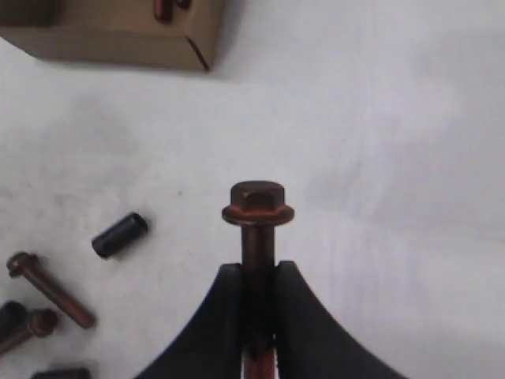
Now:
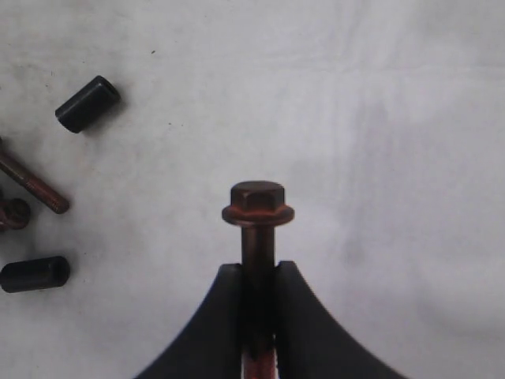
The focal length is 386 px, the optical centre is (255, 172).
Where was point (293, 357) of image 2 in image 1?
on the gripper
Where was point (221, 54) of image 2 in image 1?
hidden
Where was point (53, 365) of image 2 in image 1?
out of view
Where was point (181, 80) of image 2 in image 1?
hidden
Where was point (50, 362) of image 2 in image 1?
out of view
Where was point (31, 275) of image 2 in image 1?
out of view
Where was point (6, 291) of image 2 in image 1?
out of view
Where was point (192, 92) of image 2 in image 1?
hidden
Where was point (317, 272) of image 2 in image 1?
out of view
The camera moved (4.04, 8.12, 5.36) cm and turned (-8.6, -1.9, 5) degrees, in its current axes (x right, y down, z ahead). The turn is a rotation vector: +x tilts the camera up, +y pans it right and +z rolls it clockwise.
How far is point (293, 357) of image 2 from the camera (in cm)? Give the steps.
Match in image 1: it moves with the camera, so can't triangulate
Depth ≈ 7.1 cm
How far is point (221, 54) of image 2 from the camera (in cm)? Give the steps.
Match in image 1: hidden, so can't triangulate
Depth ≈ 20.8 cm
